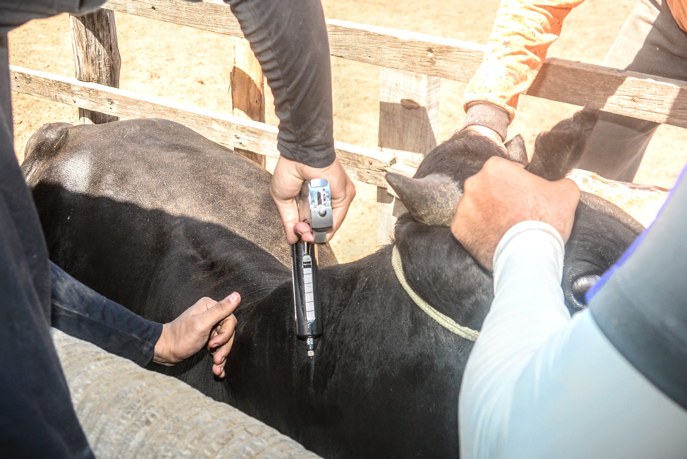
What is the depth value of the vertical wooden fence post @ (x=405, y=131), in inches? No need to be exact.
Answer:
79 inches
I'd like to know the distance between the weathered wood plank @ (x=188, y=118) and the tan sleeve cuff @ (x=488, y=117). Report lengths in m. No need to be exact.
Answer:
1.08 meters
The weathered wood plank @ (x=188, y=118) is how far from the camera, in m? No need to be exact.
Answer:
2.20 meters
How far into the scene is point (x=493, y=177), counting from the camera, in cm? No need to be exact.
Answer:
103 centimeters
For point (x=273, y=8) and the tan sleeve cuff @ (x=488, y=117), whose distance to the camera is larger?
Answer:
the tan sleeve cuff @ (x=488, y=117)
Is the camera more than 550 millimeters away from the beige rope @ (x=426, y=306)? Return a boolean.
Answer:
true
